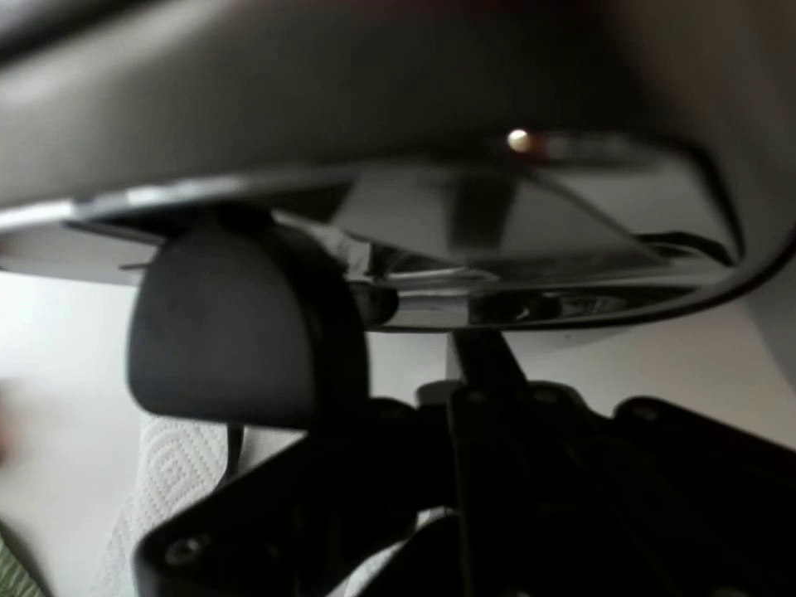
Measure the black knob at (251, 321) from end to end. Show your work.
Physical size ≈ 2.8 cm
Opposite edges: (242, 425), (262, 218)
Size in the image = √((262 - 242)² + (425 - 218)²) = 208 px
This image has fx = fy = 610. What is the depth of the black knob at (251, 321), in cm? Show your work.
Distance from the camera = focal length × physical size / size in the image = 610 × 2.8 / 208 = 8.2 cm
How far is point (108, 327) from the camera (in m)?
0.296
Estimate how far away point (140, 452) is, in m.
0.284
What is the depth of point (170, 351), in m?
0.085
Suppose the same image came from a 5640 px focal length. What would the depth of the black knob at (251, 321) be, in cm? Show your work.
Distance from the camera = focal length × physical size / size in the image = 5640 × 2.8 / 208 = 75.9 cm
